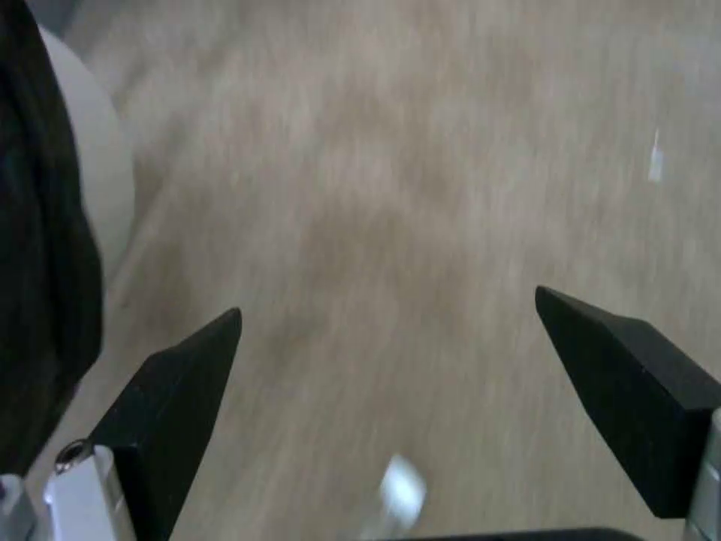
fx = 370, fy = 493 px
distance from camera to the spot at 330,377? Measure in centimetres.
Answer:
34.2 centimetres
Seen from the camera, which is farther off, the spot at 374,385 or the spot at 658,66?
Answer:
the spot at 658,66
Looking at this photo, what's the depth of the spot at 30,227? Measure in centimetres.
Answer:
16.7 centimetres
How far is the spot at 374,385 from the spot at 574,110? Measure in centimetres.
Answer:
30.7 centimetres
